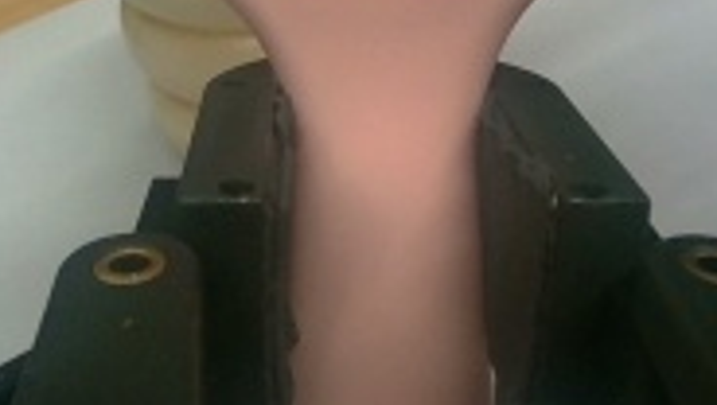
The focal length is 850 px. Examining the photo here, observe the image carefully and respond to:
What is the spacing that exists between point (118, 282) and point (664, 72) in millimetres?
273

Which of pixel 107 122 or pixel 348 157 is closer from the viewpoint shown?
pixel 348 157

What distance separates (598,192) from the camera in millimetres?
77

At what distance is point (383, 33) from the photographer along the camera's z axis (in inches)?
3.54

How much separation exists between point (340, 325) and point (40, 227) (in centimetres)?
22.3

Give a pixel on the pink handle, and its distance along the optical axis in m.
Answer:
[379, 282], 0.092 m

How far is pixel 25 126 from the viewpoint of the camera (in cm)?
32.6

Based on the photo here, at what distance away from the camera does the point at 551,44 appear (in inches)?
12.69

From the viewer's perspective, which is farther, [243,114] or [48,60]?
[48,60]

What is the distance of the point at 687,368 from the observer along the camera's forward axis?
0.07 metres

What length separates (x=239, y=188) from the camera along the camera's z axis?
7.8 centimetres

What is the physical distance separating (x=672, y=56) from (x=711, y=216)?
76 millimetres

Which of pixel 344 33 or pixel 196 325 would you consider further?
pixel 344 33

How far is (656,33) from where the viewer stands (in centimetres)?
32.0

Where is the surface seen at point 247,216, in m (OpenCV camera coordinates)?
(-0.010, 0.001, 0.076)

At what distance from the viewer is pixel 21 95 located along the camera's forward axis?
34.0cm

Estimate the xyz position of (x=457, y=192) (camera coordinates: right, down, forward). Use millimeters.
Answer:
(11, -1, 95)
